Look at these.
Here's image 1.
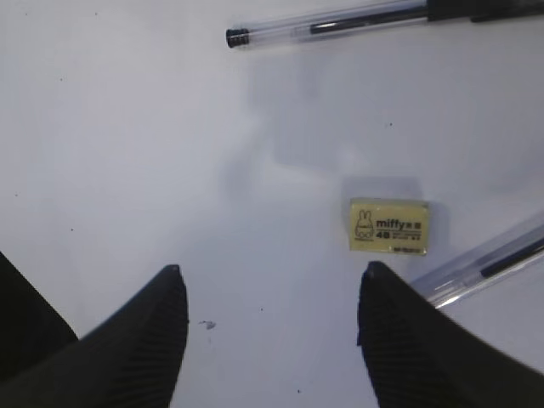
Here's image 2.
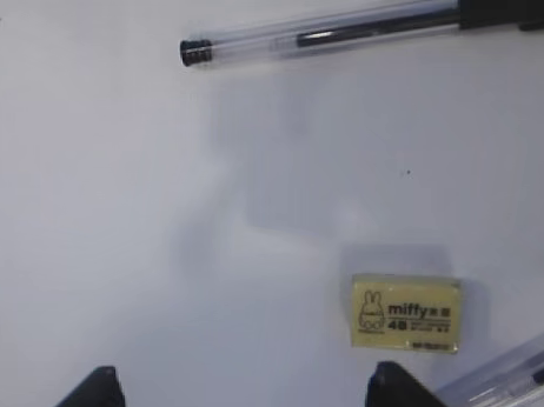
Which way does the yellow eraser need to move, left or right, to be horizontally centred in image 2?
left
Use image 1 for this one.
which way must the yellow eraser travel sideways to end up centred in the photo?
left
